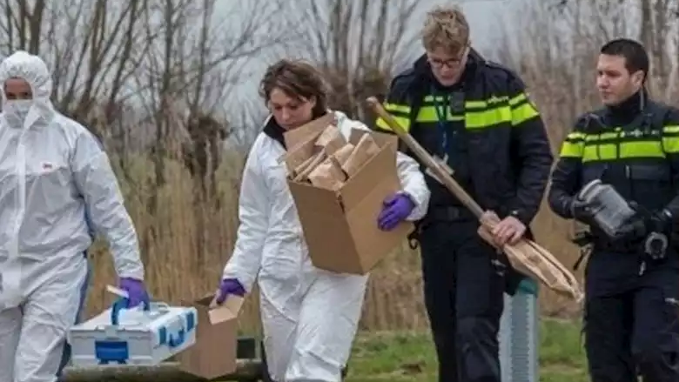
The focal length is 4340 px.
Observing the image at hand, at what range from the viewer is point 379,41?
6075 centimetres

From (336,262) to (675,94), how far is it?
85.3 ft

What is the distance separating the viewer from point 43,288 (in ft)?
53.9

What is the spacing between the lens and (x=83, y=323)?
16.8m

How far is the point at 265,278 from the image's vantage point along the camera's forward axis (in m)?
17.0

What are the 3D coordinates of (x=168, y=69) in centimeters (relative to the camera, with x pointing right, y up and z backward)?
(-179, 128, -4550)

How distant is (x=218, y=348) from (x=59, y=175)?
44.0 inches

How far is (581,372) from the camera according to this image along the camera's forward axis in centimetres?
3273

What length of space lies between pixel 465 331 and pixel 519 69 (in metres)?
42.3

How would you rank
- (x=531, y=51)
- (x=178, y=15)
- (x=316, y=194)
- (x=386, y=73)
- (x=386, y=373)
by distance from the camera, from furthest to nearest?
(x=531, y=51) > (x=386, y=73) > (x=178, y=15) > (x=386, y=373) > (x=316, y=194)

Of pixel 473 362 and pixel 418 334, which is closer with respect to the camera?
pixel 473 362

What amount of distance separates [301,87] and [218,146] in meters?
20.1

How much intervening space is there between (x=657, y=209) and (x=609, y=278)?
356 mm

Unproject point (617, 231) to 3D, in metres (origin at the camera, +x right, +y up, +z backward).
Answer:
(1.06, -0.15, -16.53)

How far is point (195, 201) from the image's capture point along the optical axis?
34.3 m

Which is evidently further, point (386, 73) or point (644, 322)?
point (386, 73)

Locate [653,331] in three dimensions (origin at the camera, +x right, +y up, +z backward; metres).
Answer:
(1.21, -0.54, -16.78)

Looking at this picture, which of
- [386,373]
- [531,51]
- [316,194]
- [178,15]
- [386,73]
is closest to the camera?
[316,194]

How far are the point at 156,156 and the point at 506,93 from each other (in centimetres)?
1898

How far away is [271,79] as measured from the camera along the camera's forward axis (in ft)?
56.2

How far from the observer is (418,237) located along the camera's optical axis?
17879 millimetres

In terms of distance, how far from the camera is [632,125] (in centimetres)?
1697

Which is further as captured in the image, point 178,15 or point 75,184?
point 178,15
